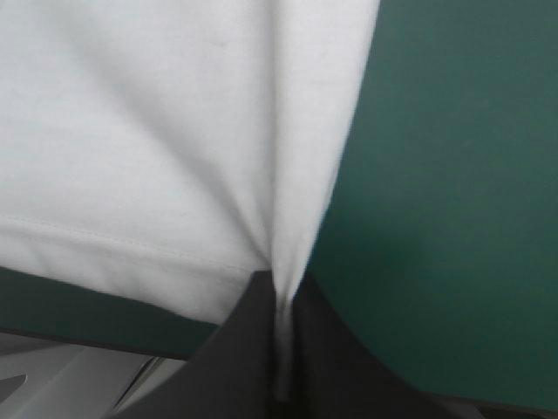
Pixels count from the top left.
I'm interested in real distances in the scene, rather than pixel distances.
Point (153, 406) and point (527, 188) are fifteen centimetres apart.
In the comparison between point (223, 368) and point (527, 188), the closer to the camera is point (223, 368).
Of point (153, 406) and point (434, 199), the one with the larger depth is point (434, 199).
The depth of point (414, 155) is sixteen centimetres.
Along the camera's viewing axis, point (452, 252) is sixteen centimetres out.
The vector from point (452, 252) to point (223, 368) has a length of twelve centimetres.
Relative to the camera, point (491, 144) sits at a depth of sixteen centimetres.
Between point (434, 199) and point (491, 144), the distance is three centimetres.
